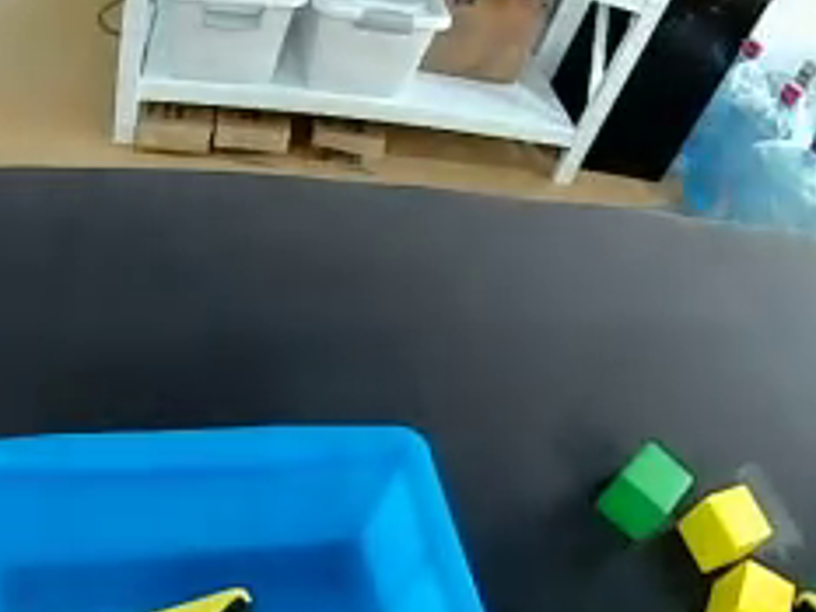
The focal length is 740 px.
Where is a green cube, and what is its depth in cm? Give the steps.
Location: (646, 494)
Edge pixels: (617, 523), (679, 462)
Span in pixels = √((679 − 617)² + (523 − 462)²) = 87 px
Actual span ≈ 4.3 cm
Distance from the camera = focal length × actual span / span in pixels = 740 × 4.3 / 87 = 36.6 cm
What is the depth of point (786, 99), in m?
1.848
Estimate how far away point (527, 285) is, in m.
0.442
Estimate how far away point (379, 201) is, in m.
0.439
